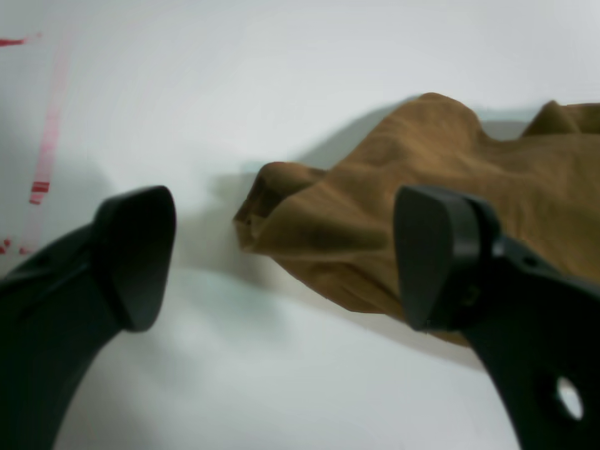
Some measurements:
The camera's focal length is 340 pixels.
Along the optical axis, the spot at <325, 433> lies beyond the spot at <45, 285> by 10 cm.
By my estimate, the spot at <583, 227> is 17 cm from the camera.
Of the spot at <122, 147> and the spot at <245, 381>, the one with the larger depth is the spot at <122, 147>.
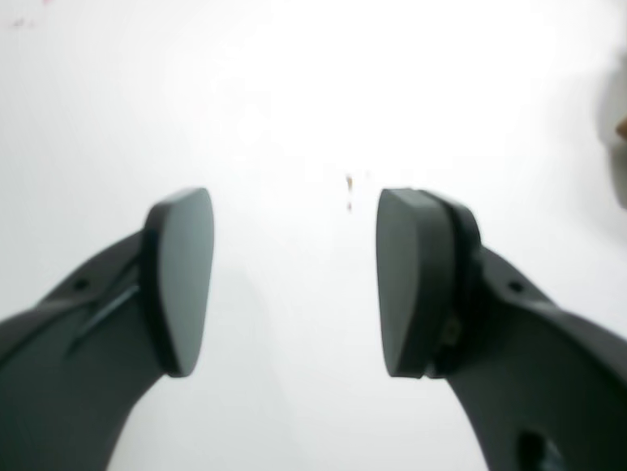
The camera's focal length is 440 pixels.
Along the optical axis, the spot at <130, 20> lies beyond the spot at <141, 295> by 24 cm.
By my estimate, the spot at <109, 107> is 28 cm from the camera.
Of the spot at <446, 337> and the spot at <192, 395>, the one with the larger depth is the spot at <192, 395>.
